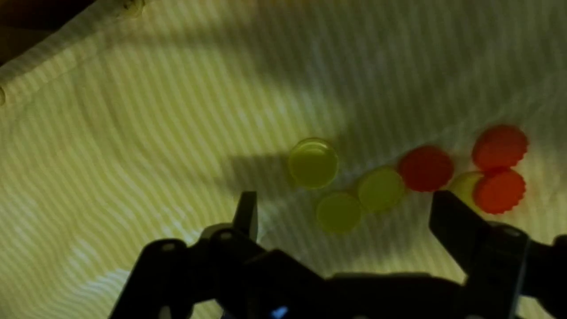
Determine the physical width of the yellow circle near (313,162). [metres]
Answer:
0.031 metres
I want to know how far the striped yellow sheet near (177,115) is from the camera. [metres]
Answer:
0.203 metres
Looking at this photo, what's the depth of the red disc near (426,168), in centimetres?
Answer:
20.6 centimetres
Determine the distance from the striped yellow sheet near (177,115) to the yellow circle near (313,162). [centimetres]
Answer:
9.0 centimetres
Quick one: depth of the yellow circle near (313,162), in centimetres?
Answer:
20.5 centimetres
